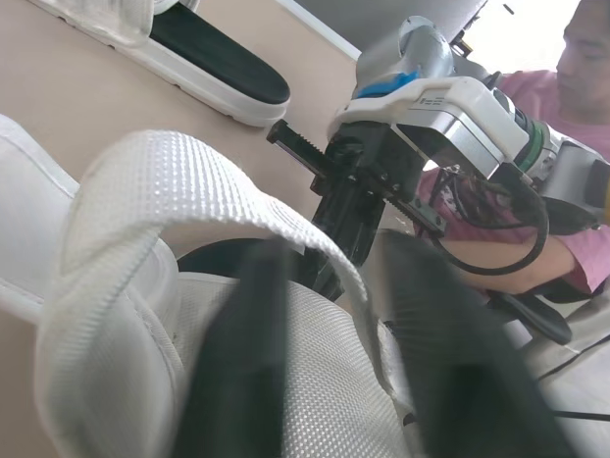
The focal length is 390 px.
1. Which one is less deep in the scene, the surface at <193, 74> or the surface at <79, 242>?
[A] the surface at <79, 242>
[B] the surface at <193, 74>
A
2. Which one is less deep in the scene, the surface at <120, 261> or the surface at <61, 36>?
[A] the surface at <120, 261>
[B] the surface at <61, 36>
A
3. Which one is less deep in the scene, the surface at <552, 166> or the surface at <447, 117>?
[A] the surface at <447, 117>
[B] the surface at <552, 166>
A
4. Determine the distance from the surface at <120, 261> to the surface at <79, 242>.
0.9 cm
5. Camera-to-surface at <453, 134> range?
[A] 16.8 cm
[B] 8.3 cm
A
